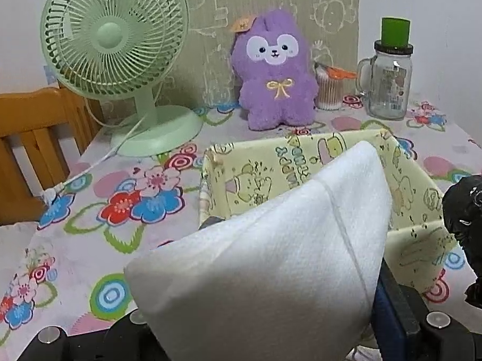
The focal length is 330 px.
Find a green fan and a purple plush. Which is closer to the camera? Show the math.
Green fan: pixel (116, 18), depth ≈ 34.1 cm
Purple plush: pixel (270, 58), depth ≈ 53.0 cm
Comparison: 34.1 < 53.0
Closer to the camera: green fan
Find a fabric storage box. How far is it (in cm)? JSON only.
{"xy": [243, 173], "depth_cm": 33.2}
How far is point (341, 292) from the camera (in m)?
0.086
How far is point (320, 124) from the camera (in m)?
0.570
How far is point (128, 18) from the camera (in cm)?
35.3
